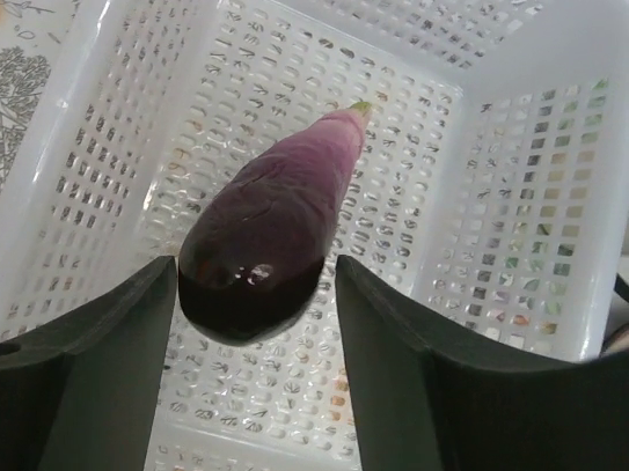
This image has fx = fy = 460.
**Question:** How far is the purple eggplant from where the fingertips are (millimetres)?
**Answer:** approximately 25 millimetres

